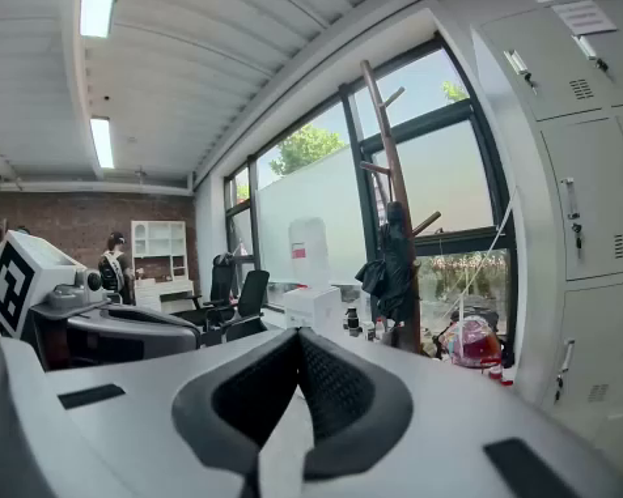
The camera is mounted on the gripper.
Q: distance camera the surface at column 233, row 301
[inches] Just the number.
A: 90.1
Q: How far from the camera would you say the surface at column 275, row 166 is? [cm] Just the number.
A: 228.1
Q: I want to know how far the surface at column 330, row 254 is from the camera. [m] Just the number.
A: 1.807
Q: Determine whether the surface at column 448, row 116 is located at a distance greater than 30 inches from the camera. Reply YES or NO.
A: YES
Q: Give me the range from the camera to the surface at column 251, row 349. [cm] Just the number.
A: 9.0
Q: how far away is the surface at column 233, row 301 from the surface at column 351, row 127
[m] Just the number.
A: 2.249
